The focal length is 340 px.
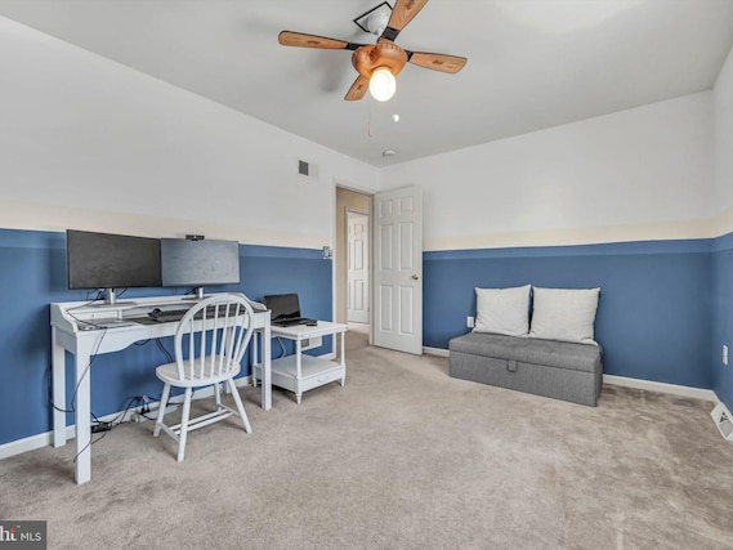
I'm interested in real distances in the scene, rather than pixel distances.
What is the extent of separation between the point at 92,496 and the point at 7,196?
1.79 meters

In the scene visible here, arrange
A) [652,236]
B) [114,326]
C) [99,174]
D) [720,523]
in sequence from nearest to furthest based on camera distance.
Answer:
[720,523]
[114,326]
[99,174]
[652,236]

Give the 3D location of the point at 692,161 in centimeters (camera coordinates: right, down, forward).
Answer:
(280, -97, 287)

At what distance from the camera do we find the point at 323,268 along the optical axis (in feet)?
13.4

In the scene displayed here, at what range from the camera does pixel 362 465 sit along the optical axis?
6.27ft

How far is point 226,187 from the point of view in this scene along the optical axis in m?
3.12

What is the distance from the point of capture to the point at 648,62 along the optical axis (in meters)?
2.40

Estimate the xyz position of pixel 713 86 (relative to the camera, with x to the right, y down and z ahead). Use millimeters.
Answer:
(2825, -1531, 2724)

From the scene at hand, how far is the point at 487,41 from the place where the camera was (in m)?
2.18

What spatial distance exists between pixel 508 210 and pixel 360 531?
11.3 feet

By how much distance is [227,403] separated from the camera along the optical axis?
2.82 m

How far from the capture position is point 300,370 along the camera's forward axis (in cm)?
288

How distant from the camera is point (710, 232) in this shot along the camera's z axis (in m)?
2.82

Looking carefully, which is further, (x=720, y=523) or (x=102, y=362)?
(x=102, y=362)

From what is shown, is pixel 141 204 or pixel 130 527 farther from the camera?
pixel 141 204

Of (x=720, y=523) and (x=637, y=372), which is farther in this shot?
(x=637, y=372)

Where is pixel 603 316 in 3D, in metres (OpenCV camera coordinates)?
(2.31, 0.40, 3.26)

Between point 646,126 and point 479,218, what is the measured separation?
5.54 feet

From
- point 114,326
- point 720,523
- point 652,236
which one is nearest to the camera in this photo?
point 720,523

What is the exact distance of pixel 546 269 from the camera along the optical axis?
11.7 feet

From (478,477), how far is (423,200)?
340cm

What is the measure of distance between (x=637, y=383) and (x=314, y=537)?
321 cm

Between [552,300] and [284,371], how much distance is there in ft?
8.69
